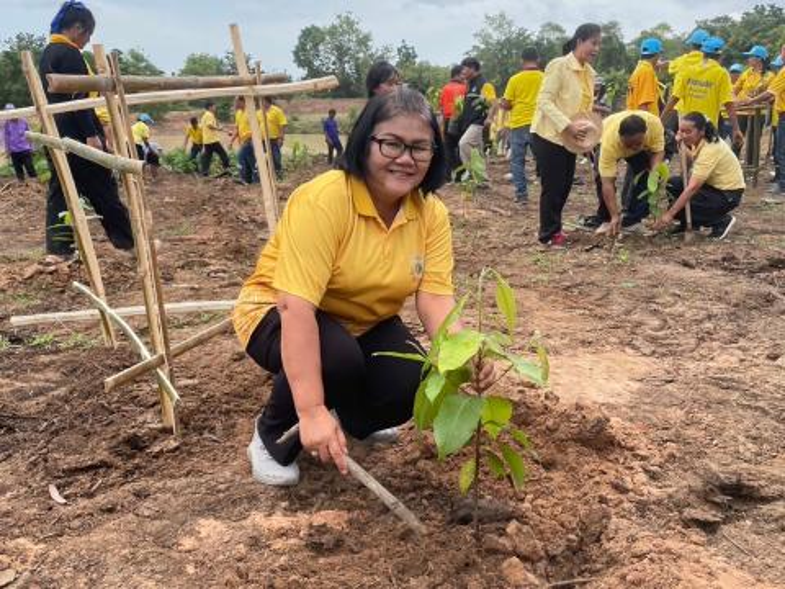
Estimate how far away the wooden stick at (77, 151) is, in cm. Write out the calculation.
Edge pixels: (25, 133), (142, 170)
Real span ≈ 40.3 cm
Span in the image = √((142 − 25)² + (170 − 133)²) = 123 px
Focal length ≈ 720 px
Depth = focal length × real span / span in the image = 720 × 40.3 / 123 = 235.9 cm
